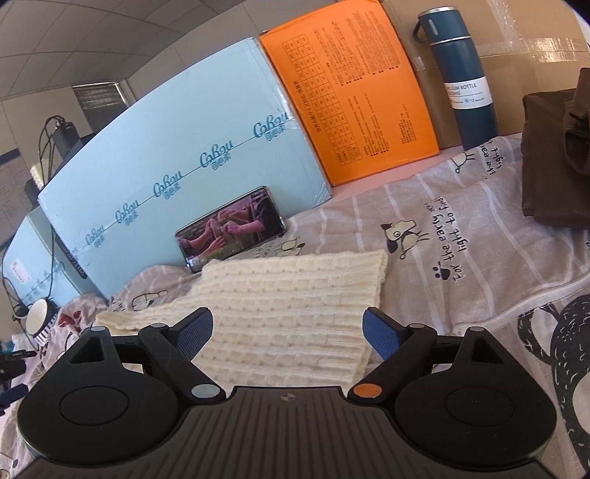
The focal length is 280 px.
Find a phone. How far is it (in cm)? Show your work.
Position in the image: (250, 220)
Endpoints: (218, 208), (239, 252)
Size in the image = √((239 - 218)² + (252 - 208)²) = 49 px
Real size ≈ 7.3 cm
Distance = focal length × real size / size in the image = 280 × 7.3 / 49 = 41.7 cm
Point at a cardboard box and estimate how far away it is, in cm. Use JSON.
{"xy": [341, 62], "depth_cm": 34.5}
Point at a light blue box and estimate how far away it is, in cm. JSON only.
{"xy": [220, 132], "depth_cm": 35.8}
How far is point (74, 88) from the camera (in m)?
2.34
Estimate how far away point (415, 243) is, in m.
0.22
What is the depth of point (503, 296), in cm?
13.9
